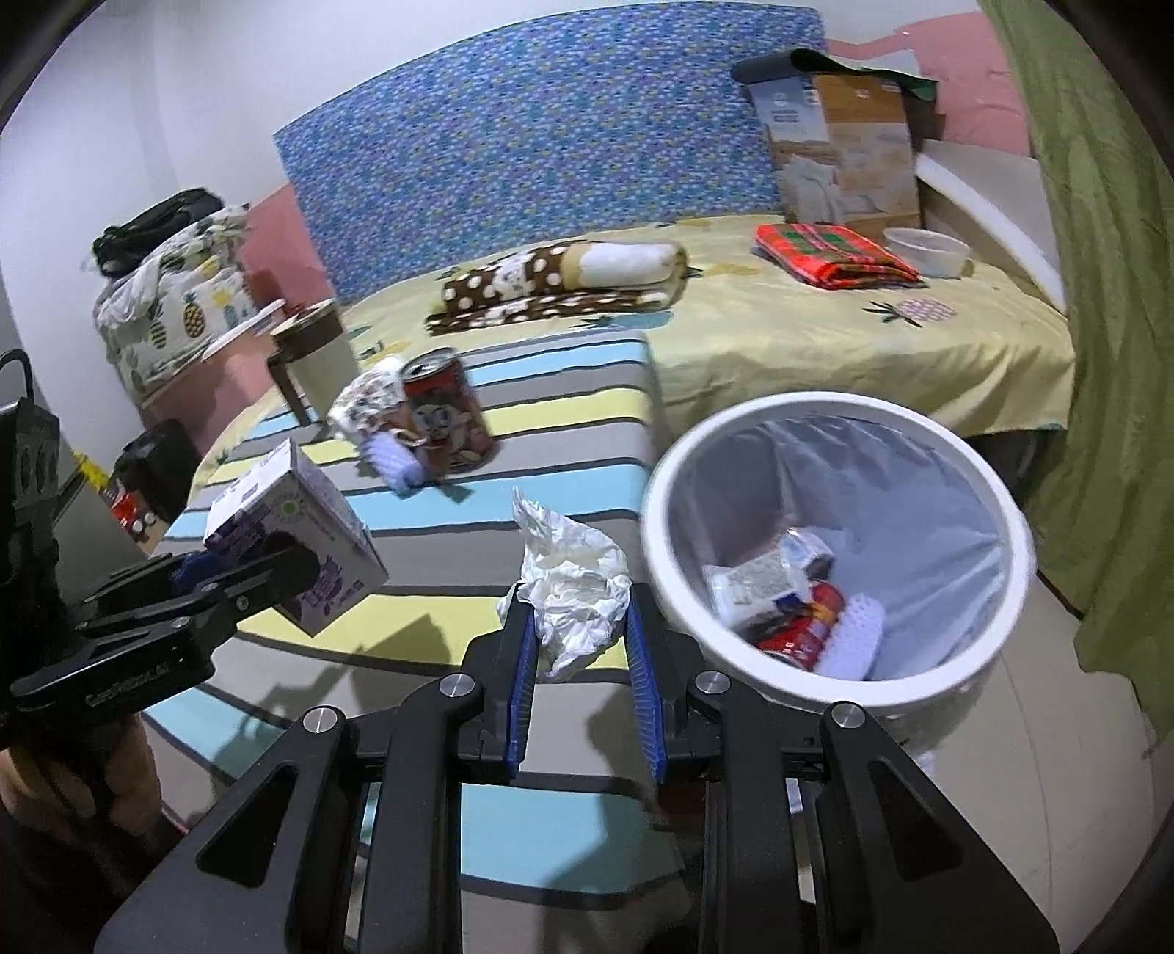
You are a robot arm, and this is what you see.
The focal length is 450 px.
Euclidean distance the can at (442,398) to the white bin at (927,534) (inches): 14.3
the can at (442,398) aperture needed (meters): 0.048
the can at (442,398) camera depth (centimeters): 30.6
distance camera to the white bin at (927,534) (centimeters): 25.1
